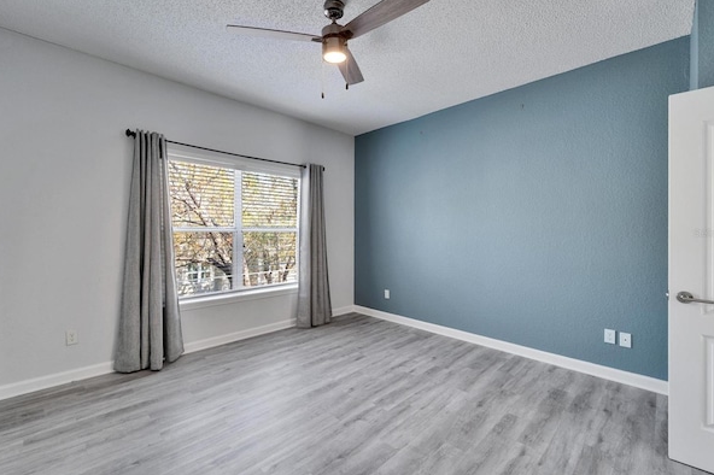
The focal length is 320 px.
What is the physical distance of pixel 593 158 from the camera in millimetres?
2922

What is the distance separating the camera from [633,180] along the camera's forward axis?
273cm

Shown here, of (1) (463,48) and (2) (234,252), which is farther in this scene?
(2) (234,252)

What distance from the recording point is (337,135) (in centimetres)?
484

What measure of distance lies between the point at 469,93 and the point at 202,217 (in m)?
3.23

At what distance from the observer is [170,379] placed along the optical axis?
9.07 feet

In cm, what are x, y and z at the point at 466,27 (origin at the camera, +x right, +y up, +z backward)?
(80, 154, -235)

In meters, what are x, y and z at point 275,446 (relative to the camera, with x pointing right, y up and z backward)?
(-0.49, -1.25, -1.93)

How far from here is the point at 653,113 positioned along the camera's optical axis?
103 inches

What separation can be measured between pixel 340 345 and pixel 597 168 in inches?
120

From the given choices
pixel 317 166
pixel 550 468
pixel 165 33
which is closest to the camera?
pixel 550 468

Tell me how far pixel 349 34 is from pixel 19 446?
3206 millimetres

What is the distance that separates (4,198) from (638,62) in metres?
5.13

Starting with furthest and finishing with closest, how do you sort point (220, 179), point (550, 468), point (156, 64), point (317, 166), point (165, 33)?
point (317, 166)
point (220, 179)
point (156, 64)
point (165, 33)
point (550, 468)

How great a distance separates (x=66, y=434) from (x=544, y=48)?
4.42 metres

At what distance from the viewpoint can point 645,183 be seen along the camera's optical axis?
2.67 m

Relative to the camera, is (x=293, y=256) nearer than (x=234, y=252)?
No

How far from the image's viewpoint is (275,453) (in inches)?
73.6

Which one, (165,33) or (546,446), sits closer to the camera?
(546,446)

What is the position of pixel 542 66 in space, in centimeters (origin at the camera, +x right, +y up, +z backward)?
(169, 156, -296)

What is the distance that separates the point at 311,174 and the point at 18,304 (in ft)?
10.1

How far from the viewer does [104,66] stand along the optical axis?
2806mm

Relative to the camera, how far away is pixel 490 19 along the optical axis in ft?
7.49
